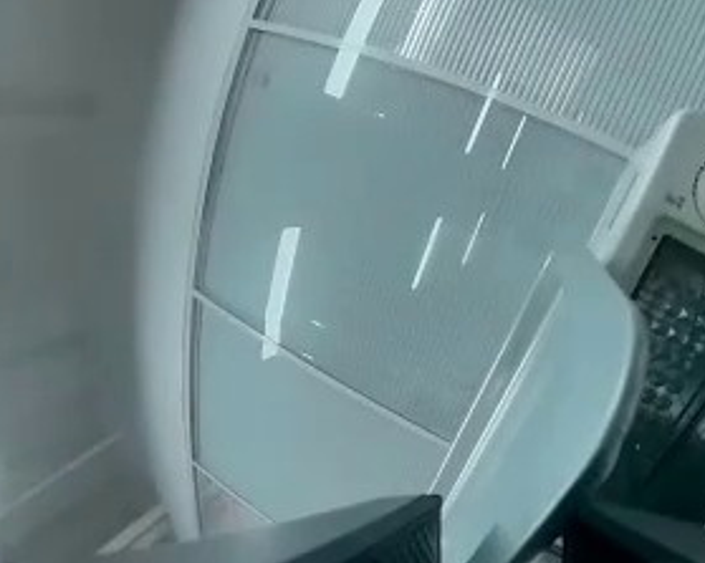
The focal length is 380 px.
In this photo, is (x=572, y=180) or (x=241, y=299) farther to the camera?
(x=241, y=299)

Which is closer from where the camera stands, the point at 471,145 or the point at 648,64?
the point at 648,64

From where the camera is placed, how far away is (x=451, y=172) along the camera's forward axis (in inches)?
41.53

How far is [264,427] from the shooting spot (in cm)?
183.5

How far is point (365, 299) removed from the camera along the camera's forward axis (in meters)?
1.318

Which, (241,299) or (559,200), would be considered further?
(241,299)

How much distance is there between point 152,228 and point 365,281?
1.300m

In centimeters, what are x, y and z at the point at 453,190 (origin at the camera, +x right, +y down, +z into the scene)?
(27.4, -26.3, 106.0)

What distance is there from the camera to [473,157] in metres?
1.005

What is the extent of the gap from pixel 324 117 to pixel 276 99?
245 mm

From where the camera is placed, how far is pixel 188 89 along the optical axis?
66.72 inches

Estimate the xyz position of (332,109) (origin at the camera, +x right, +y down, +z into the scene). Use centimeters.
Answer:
(-8.8, -55.9, 126.7)

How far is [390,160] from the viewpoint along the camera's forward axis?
1.166 m

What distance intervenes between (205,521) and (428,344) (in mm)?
2472

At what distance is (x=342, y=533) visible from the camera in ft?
0.210

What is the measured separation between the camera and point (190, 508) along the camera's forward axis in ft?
8.745

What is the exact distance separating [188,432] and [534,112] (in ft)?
8.017

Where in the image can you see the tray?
(549, 395)
